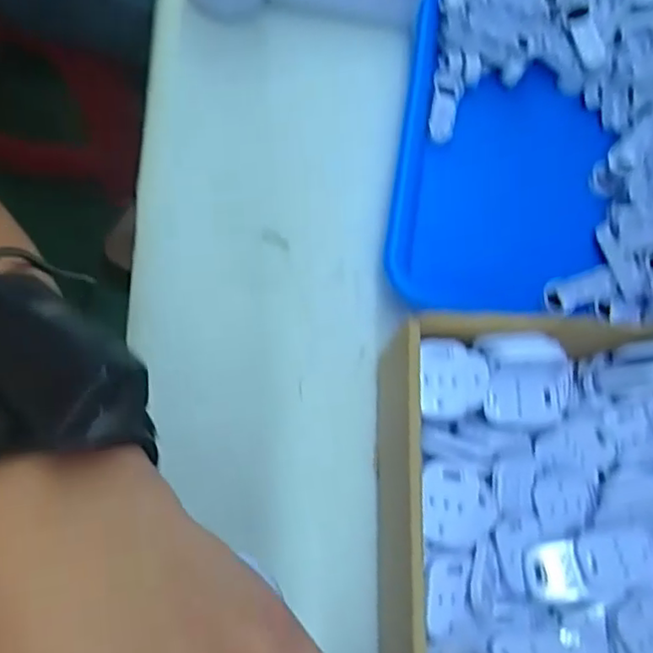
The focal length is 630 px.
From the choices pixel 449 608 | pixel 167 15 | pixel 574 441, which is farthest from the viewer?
pixel 167 15

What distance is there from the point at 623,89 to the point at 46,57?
804 mm

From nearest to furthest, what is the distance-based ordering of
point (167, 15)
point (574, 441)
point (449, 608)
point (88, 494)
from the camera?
1. point (88, 494)
2. point (449, 608)
3. point (574, 441)
4. point (167, 15)

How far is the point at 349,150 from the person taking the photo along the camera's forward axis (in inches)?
16.13

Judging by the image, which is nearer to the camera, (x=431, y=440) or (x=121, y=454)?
(x=121, y=454)

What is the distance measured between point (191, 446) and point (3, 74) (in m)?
0.845

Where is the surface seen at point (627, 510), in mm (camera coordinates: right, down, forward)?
(152, 95, 325)

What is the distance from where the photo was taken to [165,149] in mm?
404

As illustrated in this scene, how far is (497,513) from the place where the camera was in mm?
327

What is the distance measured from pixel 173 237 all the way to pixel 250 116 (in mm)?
98

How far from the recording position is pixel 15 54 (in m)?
0.912

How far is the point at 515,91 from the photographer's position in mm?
453

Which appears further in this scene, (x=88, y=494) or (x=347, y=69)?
(x=347, y=69)

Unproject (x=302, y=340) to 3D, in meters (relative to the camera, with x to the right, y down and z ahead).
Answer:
(-0.015, 0.009, 0.374)

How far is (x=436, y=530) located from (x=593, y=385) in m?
0.124

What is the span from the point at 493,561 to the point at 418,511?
0.177 feet

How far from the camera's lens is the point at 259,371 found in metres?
0.368

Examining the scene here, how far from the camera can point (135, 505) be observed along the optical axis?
0.203 metres

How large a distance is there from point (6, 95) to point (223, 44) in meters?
0.709

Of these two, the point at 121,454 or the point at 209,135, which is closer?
the point at 121,454

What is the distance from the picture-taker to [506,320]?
0.327 m

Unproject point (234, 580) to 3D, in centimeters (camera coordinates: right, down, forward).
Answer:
(-3.1, 8.4, 20.3)

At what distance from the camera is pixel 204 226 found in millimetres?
391
